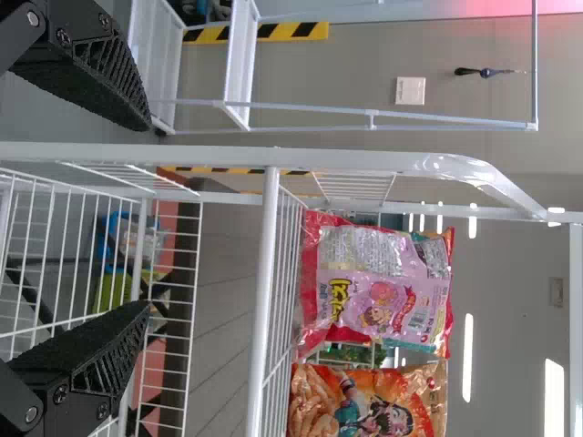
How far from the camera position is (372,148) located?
4.932 feet

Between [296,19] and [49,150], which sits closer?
[49,150]

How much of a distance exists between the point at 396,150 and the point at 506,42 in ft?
2.07

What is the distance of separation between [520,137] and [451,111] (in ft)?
0.92

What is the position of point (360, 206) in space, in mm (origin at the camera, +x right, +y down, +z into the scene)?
(101, -13, 520)

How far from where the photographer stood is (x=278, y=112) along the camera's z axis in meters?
1.61

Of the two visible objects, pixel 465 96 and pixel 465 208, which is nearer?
pixel 465 208

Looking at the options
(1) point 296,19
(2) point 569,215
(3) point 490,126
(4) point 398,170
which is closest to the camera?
(4) point 398,170

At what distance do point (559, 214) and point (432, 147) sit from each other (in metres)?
1.05

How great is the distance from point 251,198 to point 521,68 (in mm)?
1446

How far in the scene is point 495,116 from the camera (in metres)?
1.42

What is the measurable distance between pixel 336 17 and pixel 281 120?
533mm

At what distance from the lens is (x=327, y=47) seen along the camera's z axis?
1.60 metres

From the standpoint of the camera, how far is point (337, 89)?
1570mm

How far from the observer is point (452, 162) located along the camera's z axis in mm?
250

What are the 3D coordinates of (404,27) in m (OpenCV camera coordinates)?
(0.497, -0.817, 1.547)

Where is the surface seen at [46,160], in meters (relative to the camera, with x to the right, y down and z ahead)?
(-0.217, -0.048, 0.315)

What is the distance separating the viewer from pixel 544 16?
1.44 m

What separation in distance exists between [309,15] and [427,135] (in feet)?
2.54

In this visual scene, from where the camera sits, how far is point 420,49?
1521mm

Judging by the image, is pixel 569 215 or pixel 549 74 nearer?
pixel 569 215

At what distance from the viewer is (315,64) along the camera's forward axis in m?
1.61

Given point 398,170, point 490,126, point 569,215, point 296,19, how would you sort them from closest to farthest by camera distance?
point 398,170
point 569,215
point 490,126
point 296,19
